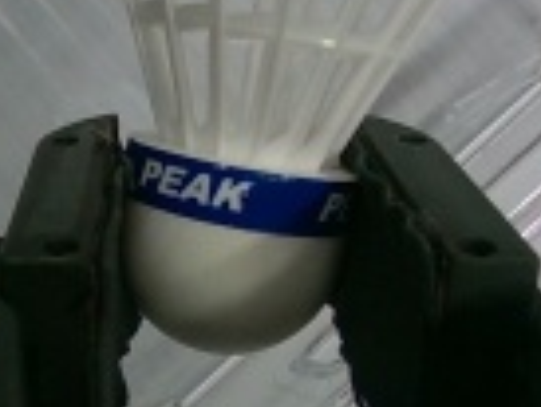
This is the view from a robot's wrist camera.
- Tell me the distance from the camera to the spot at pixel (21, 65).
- Roughly 20.1 centimetres
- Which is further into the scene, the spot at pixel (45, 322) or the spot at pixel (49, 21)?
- The spot at pixel (49, 21)
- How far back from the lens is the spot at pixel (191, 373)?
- Roughly 20.1 centimetres
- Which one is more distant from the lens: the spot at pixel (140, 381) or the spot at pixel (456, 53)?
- The spot at pixel (456, 53)
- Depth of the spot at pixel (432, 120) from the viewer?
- Roughly 22.4 centimetres
